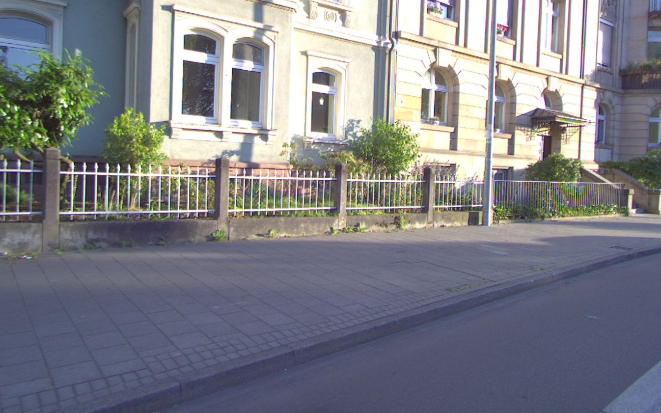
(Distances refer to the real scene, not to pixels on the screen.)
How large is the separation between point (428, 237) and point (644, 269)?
11.2 ft

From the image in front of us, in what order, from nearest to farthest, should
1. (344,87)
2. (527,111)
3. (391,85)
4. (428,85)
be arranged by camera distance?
(344,87), (391,85), (428,85), (527,111)

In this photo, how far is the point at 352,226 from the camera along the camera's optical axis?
32.3ft

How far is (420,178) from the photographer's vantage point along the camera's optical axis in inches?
498

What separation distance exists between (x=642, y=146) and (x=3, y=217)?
2733cm

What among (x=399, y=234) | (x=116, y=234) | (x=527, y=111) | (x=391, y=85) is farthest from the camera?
(x=527, y=111)

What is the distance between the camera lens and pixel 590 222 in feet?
45.5

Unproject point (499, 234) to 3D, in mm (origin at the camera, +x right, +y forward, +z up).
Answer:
(3536, 10639, -540)

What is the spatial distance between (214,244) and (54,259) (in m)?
2.31

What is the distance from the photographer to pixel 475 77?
17939 mm

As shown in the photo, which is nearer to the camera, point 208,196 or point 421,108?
point 208,196

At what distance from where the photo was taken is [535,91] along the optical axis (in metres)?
20.4

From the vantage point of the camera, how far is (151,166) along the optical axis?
842 centimetres

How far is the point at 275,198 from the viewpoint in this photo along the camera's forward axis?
9.81 meters

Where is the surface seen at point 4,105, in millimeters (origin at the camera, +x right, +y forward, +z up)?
(-4236, 5946, 1253)

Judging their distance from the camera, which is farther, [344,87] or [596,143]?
[596,143]

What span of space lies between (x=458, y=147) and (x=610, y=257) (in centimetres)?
923

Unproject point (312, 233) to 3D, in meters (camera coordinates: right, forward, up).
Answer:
(-0.35, 9.18, -0.49)

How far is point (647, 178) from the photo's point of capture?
22452 millimetres

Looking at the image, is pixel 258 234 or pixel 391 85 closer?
pixel 258 234

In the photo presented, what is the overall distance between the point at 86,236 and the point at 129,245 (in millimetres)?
618

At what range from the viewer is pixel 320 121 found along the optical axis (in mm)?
18304

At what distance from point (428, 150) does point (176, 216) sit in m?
10.7
